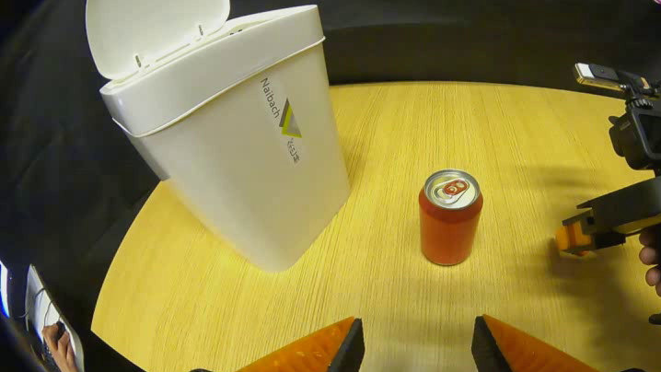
Q: Range to the spot at pixel column 219, row 148? No need to be exact. Spell it out.
A: twenty-two centimetres
Q: the spot at pixel column 564, row 321 vs the spot at pixel column 398, row 79, which is further away
A: the spot at pixel column 398, row 79
Q: Please report the distance between the lens and the spot at pixel column 527, row 184. No need to be exact. Spell it out.
A: thirty-five centimetres
Q: The spot at pixel column 206, row 364 vs the spot at pixel column 534, row 29, which is nearer the lens?
A: the spot at pixel column 206, row 364
